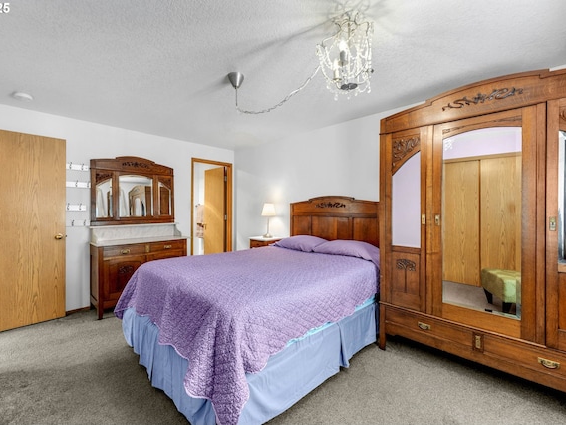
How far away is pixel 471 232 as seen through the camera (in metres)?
2.07

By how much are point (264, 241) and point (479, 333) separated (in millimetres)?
2883

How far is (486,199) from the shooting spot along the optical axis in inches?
79.2

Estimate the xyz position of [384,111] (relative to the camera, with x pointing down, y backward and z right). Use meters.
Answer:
(-1.22, -3.28, 1.22)

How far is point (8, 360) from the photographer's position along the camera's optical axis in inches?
90.7

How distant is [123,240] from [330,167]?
120 inches

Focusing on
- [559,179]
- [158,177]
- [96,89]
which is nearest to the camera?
[559,179]

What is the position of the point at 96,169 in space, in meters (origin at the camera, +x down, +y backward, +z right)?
(-0.59, -3.70, -2.55)

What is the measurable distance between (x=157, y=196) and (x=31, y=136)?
1.64 metres

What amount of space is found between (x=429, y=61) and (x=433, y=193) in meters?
1.04

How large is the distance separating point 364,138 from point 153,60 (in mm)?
2483

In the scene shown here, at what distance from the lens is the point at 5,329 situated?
9.37 feet

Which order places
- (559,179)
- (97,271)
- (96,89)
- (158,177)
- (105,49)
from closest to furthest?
1. (559,179)
2. (105,49)
3. (96,89)
4. (97,271)
5. (158,177)

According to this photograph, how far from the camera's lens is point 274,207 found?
4.63m

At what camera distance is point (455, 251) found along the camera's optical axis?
6.89 ft

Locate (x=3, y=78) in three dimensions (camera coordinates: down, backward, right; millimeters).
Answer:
(-1195, -2414, -2494)

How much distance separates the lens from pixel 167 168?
4.41 metres

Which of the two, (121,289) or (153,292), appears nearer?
(153,292)

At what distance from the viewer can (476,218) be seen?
205 cm

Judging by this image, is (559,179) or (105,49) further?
(105,49)

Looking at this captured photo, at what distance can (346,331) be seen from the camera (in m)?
2.20

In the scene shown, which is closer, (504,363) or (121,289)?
(504,363)

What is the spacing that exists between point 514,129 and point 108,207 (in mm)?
4550
